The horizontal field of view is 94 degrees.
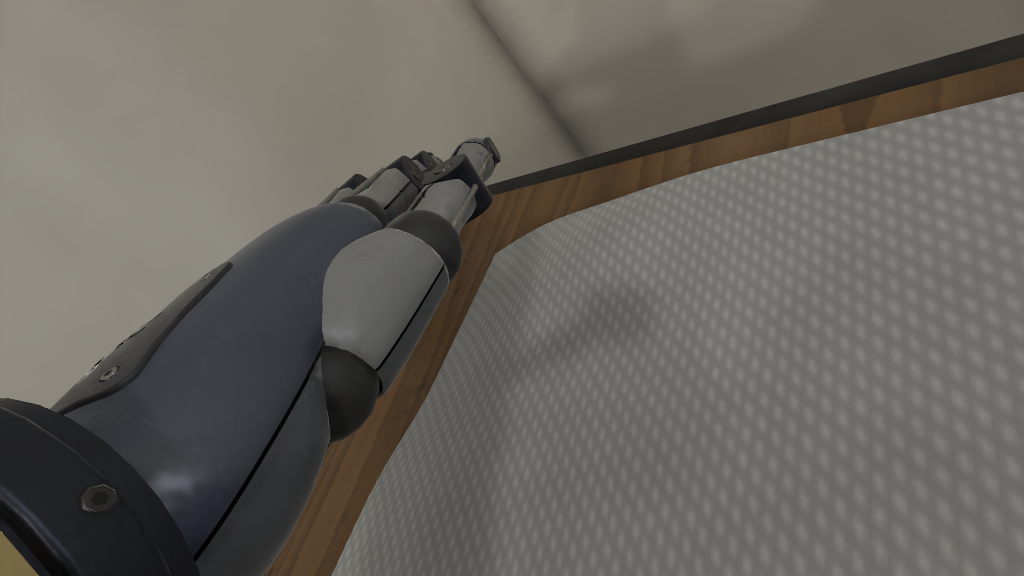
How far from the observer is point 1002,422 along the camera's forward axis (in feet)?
0.426

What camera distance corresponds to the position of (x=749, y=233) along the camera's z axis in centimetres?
21.2

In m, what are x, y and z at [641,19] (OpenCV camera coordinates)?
(0.123, -0.255, 0.455)

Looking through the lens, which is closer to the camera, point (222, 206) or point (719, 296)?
point (719, 296)

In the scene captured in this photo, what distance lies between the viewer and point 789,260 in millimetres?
194

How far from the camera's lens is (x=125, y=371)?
0.247 feet

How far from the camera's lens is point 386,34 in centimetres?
41.6

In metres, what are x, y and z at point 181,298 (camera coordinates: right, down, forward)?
(-0.067, 0.002, 0.097)

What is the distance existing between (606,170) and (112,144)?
0.290 metres

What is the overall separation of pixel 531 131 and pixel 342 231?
475 mm

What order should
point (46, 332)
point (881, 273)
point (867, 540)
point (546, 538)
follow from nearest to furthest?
1. point (867, 540)
2. point (881, 273)
3. point (546, 538)
4. point (46, 332)

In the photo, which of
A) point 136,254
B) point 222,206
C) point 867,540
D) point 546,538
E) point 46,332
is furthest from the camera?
point 222,206

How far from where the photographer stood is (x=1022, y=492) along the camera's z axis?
0.394ft

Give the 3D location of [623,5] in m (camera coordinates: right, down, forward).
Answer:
(0.104, -0.265, 0.450)

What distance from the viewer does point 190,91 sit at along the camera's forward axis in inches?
11.97

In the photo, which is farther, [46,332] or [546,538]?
[46,332]

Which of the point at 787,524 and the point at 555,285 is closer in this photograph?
the point at 787,524

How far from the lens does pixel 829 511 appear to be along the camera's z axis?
14.3 cm

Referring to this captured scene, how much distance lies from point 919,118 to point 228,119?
377mm

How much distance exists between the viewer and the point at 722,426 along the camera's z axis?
17.5 centimetres

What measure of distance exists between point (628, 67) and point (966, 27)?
10.52 inches

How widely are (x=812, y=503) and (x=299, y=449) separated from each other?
0.149m

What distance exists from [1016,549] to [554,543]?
133mm
